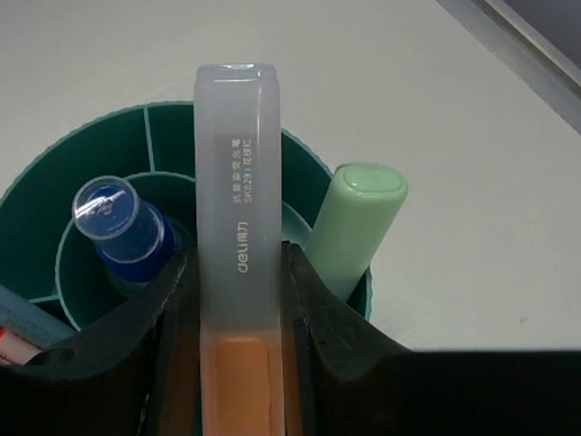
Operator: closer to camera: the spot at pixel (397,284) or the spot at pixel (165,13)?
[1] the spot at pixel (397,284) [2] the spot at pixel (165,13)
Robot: 1
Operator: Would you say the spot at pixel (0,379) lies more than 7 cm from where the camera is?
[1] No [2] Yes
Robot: 1
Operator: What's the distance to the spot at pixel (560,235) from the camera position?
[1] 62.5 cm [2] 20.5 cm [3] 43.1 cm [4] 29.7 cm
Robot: 4
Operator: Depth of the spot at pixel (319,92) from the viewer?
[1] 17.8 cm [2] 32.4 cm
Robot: 2
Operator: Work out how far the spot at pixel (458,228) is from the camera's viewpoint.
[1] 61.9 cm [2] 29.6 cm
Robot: 2
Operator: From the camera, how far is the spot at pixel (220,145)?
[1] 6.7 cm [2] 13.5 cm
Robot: 2
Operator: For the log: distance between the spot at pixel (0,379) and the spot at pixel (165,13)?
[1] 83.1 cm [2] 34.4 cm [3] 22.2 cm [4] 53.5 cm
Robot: 2
